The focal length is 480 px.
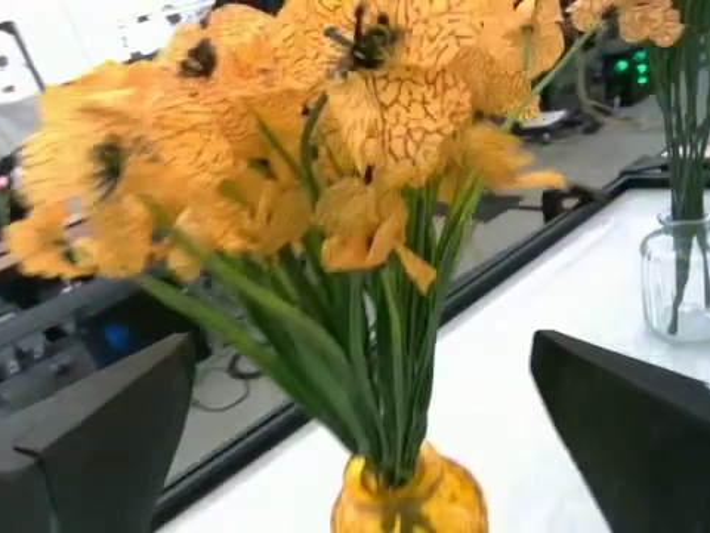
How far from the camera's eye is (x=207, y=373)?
91.00 inches

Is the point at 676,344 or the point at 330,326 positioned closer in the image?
the point at 330,326

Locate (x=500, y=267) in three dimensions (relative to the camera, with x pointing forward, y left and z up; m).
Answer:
(0.578, -0.171, -0.001)

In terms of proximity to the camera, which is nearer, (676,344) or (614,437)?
(614,437)

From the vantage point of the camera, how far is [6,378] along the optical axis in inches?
87.11

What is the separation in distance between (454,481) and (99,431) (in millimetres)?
197

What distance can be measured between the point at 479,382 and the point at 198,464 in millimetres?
250

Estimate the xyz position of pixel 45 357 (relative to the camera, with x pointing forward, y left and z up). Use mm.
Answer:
(2276, 1553, -456)

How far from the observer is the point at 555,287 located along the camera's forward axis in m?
0.544

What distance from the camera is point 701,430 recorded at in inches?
2.65

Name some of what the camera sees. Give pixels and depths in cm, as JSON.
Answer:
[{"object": "yellow vase", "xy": [414, 496], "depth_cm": 21.6}]

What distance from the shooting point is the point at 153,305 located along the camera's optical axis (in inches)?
90.21

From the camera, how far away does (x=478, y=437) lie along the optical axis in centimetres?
36.8

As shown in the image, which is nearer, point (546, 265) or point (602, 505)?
point (602, 505)

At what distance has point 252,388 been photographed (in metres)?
2.098

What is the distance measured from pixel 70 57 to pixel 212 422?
2.415m

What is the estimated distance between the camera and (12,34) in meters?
2.660

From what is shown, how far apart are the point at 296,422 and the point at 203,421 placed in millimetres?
1722
